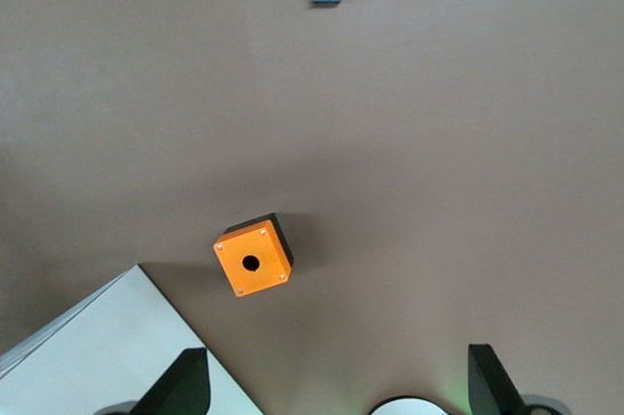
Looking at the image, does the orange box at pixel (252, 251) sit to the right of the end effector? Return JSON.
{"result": false}
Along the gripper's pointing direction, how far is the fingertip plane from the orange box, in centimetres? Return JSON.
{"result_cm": 38.0}
